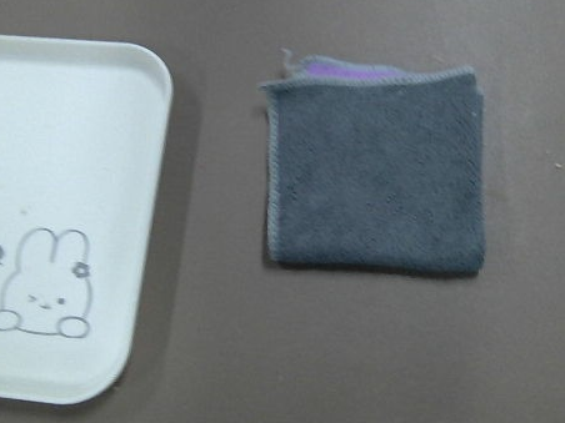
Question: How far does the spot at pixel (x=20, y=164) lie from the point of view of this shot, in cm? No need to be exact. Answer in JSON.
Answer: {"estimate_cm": 36}

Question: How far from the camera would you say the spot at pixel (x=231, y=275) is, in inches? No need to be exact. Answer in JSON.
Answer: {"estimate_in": 13}

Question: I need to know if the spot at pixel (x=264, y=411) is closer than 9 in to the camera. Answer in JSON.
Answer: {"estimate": false}

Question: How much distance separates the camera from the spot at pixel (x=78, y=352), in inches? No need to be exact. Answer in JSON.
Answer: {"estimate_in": 13}

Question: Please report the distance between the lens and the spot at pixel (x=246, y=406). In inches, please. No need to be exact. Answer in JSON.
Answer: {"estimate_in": 12}

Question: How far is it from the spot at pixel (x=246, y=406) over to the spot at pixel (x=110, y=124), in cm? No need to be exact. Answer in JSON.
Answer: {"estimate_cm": 19}

